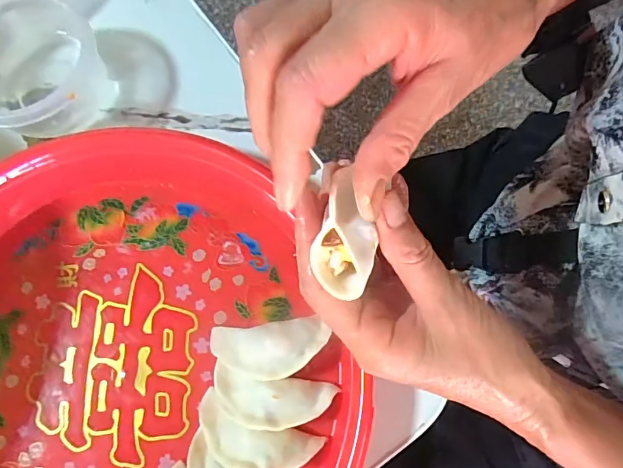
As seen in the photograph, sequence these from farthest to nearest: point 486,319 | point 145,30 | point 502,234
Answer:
point 145,30, point 502,234, point 486,319

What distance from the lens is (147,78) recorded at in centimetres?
36.4

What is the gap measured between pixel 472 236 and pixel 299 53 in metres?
0.263

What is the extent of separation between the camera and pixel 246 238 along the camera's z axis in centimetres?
31.7

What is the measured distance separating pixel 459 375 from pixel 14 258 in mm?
303

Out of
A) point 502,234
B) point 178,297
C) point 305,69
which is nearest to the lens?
point 305,69

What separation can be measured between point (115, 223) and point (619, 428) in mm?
338

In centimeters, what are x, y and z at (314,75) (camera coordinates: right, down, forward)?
(0.2, -5.4, 15.7)

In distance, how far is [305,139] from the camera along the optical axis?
0.166 metres

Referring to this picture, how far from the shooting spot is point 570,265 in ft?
0.954

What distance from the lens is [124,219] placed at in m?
0.328

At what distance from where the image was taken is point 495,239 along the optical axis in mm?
347

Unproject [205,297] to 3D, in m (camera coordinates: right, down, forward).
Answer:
(-0.071, 0.044, 0.306)

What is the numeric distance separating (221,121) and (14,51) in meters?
0.164

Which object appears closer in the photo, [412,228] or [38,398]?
[412,228]

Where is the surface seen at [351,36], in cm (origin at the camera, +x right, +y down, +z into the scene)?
(1.4, -6.7, 15.6)

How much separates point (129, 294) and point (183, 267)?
0.132 ft

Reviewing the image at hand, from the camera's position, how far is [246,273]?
1.014ft

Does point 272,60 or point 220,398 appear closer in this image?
point 272,60

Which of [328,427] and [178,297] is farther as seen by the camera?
[178,297]

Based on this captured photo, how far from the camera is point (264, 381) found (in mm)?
268

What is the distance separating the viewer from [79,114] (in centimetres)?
35.6

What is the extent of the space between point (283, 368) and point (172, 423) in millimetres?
83
